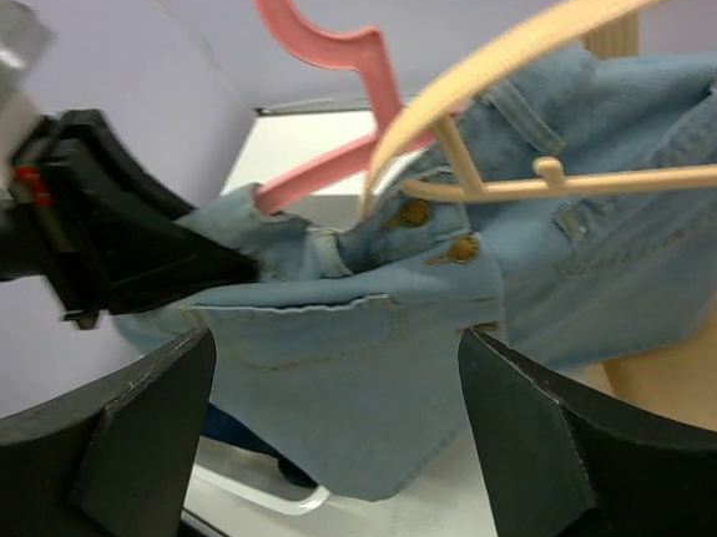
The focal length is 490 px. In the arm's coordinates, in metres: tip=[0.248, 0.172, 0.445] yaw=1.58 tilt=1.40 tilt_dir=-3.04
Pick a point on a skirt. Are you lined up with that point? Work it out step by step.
Skirt: pixel (364, 370)
Where the gripper would land if lowered vertically: (548, 474)
Offset right in the picture ≈ -0.062 m
Offset up in the picture ≈ 0.039 m
Picture right, in the arm's axes = (cos(yaw), sin(yaw)) = (cos(1.58), sin(1.58)) = (-0.009, 1.000)
Picture up, in the arm's axes = (-sin(yaw), cos(yaw)) = (-1.000, -0.009)
Move = offset right * picture right + offset up * picture up = -0.062 * (-0.009, 1.000) + 0.039 * (-1.000, -0.009) = (-0.038, -0.062) m
Goal = tip + move = (0.248, 0.172) + (-0.038, -0.062) = (0.210, 0.110) m
Distance to move = sqrt((-0.038)^2 + (-0.062)^2) = 0.073 m
Lined up (within 0.02 m)? 0.073 >= 0.02, so no
